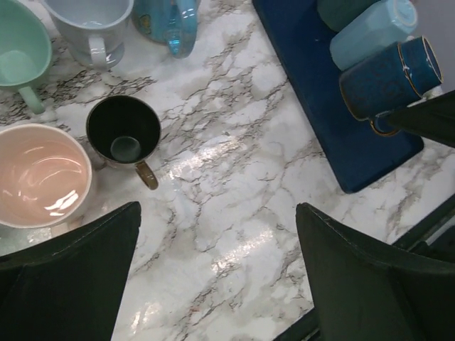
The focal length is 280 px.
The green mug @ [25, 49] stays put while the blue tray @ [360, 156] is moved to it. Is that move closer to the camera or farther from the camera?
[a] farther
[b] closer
[b]

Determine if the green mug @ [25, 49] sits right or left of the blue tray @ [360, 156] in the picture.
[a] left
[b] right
[a]

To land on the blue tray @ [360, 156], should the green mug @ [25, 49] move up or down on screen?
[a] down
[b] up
[a]

